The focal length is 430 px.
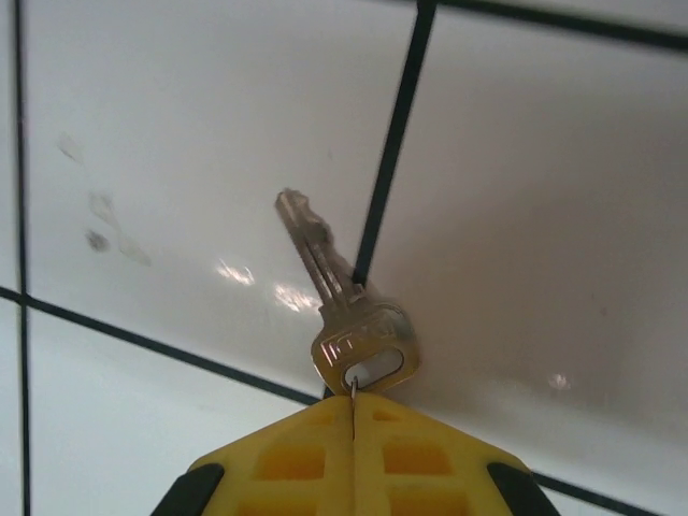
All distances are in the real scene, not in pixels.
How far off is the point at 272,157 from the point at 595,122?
0.226 feet

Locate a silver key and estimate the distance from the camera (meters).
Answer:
(349, 335), 0.104 meters

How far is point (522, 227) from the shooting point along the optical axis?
92 mm

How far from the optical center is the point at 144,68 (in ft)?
0.33

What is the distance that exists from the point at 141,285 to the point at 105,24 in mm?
66

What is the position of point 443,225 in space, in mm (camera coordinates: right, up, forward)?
(22, 8, 96)

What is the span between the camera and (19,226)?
12.3 cm

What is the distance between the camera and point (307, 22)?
0.298 ft

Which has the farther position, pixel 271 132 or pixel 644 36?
pixel 271 132

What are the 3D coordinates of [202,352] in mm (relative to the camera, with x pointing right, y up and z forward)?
(-40, -25, 120)

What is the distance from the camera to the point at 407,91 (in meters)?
0.09

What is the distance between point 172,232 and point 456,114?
0.08 metres

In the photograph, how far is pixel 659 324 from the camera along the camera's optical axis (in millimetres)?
91

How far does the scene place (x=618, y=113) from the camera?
0.08 meters

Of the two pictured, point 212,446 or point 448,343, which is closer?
point 448,343

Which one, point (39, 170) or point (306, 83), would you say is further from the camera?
point (39, 170)

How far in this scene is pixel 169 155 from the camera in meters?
0.11

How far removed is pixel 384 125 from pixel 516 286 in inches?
1.84
